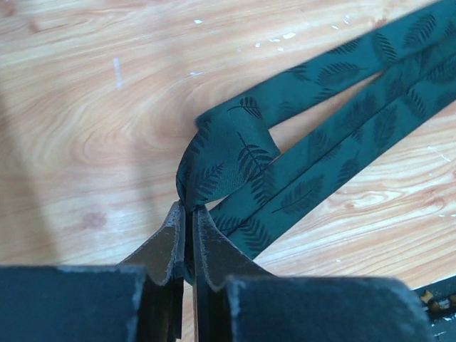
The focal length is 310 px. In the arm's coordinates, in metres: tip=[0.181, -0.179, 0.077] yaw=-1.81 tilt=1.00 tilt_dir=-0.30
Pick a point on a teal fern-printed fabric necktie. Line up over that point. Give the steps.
Teal fern-printed fabric necktie: pixel (427, 50)
Where the gripper would land: (180, 209)
Offset right in the picture ≈ 0.190 m
Offset up in the picture ≈ 0.127 m
Picture right, in the arm's axes = (cos(yaw), sin(yaw)) = (cos(-1.81), sin(-1.81)) = (-0.237, -0.972)
Picture up, in the arm's axes = (-sin(yaw), cos(yaw)) = (0.972, -0.237)
Move = offset right × picture right + offset up × picture up = 0.190 × (-0.237, -0.972) + 0.127 × (0.972, -0.237) = (0.078, -0.215) m
Goal = tip + move = (0.181, -0.179) + (0.078, -0.215) = (0.259, -0.394) m
Length of the move = √(0.078² + (-0.215)²) = 0.229 m
Already lined up (within 0.02 m)? 0.229 ≥ 0.02, so no
